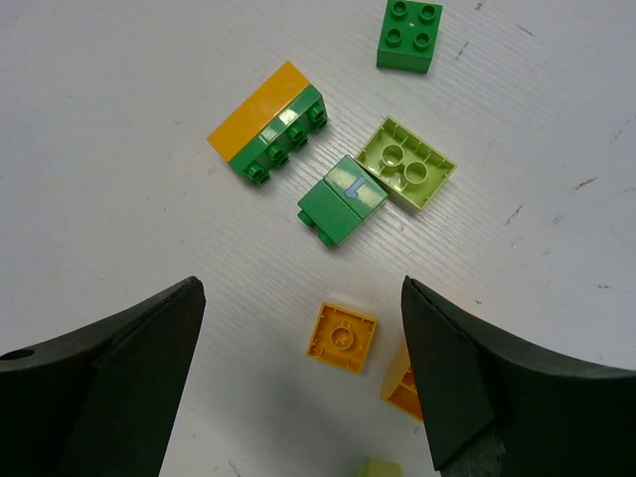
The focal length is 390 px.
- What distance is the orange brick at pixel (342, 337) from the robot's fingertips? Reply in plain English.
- The separation between the fingertips and the orange brick at pixel (342, 337) measures 3in.
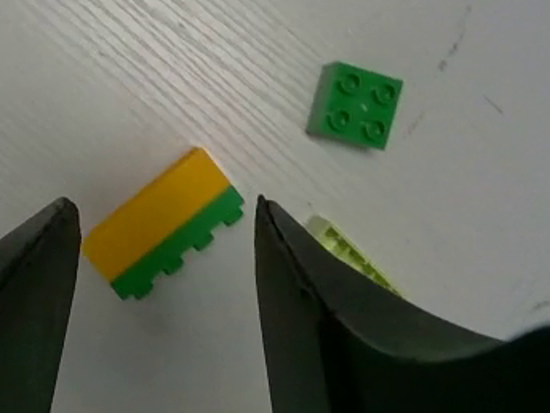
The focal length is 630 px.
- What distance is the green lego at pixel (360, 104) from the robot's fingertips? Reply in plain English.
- The separation between the fingertips and the green lego at pixel (360, 104) measures 6in.
